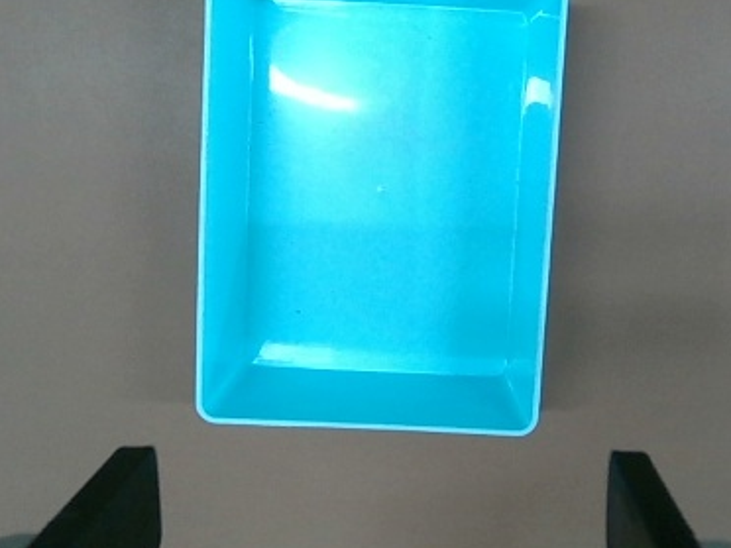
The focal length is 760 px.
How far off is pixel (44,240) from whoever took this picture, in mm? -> 642 mm or so.
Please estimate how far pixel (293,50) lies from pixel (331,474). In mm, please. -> About 355 mm apart.
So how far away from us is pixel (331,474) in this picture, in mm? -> 666 mm, roughly.
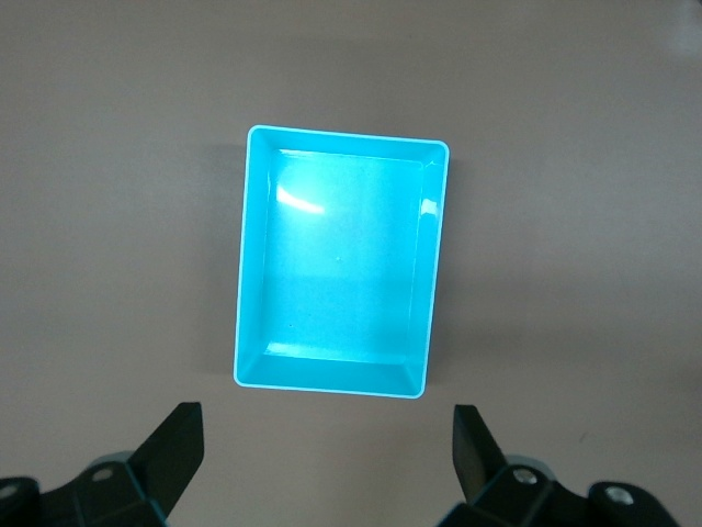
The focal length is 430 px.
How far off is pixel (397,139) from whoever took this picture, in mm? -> 503 mm or so.
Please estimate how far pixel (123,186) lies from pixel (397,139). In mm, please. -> About 394 mm apart.
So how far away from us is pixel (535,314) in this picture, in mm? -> 638 mm, roughly.
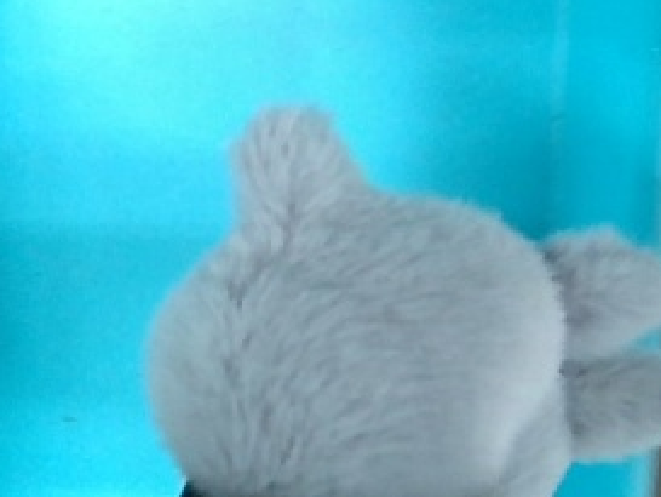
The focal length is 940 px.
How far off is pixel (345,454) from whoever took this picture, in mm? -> 126 mm or so.
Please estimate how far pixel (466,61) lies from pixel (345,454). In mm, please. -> About 205 mm apart.
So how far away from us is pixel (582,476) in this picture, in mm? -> 296 mm, roughly.
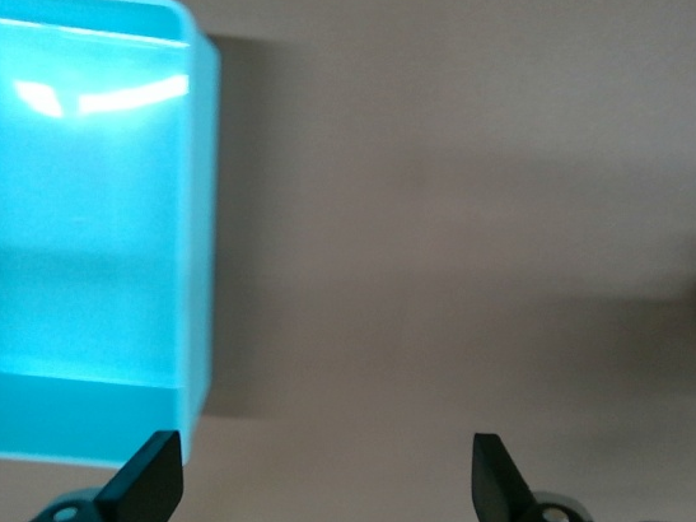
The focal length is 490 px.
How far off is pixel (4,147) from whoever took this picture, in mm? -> 399 mm or so.
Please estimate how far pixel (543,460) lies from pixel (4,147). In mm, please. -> About 562 mm apart.
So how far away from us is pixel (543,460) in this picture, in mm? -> 485 mm, roughly.
